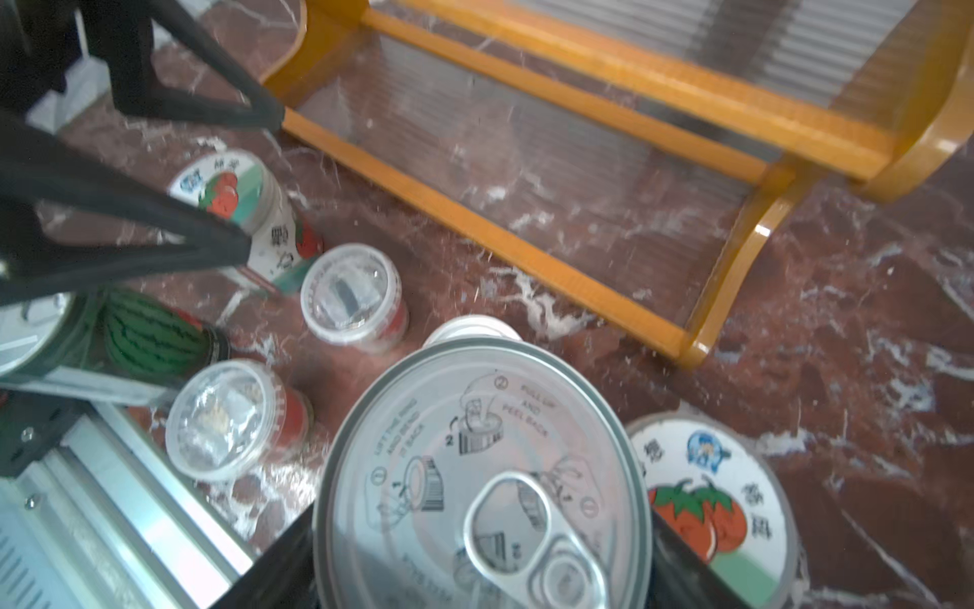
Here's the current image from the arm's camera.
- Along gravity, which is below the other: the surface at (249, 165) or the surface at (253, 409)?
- the surface at (253, 409)
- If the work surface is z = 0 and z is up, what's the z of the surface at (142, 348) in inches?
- 2.8in
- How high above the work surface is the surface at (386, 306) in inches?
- 2.5in
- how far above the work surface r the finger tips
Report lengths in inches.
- 6.5in
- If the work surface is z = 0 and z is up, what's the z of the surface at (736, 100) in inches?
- 6.3in
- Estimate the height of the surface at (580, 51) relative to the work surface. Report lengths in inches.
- 6.3in
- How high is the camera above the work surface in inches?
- 10.7in
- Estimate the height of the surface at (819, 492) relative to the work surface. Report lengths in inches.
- 0.0in
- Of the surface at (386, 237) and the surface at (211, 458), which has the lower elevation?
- the surface at (386, 237)
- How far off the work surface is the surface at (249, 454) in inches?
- 2.5in
